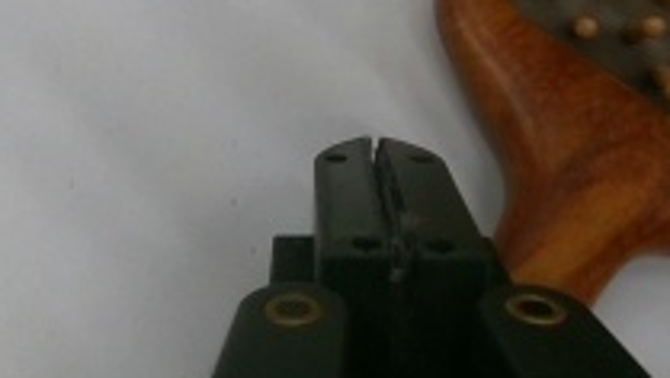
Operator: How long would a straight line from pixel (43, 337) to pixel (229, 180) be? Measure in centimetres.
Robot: 3.7 centimetres
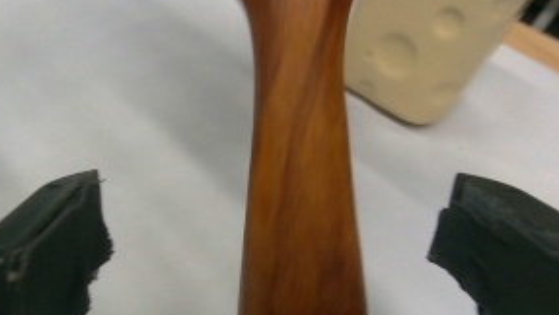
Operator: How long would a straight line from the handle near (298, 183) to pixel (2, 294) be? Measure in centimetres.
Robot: 5.4 centimetres
